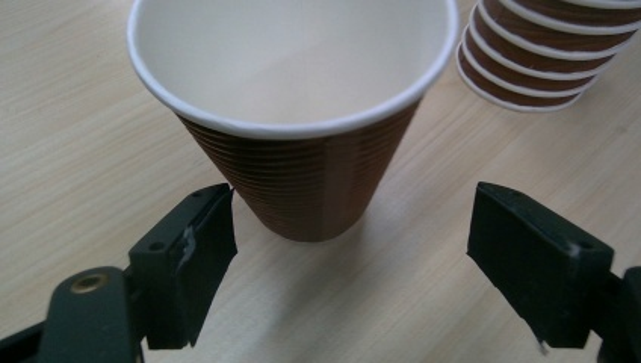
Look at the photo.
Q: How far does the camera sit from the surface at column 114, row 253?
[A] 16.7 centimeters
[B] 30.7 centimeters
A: [A] 16.7 centimeters
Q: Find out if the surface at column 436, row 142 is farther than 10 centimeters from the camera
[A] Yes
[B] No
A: [A] Yes
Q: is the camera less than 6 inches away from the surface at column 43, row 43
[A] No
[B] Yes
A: [A] No
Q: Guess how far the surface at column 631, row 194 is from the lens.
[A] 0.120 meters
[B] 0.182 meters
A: [B] 0.182 meters
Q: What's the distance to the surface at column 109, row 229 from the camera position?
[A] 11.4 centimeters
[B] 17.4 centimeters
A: [B] 17.4 centimeters
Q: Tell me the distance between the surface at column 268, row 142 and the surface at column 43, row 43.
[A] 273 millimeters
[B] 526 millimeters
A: [A] 273 millimeters
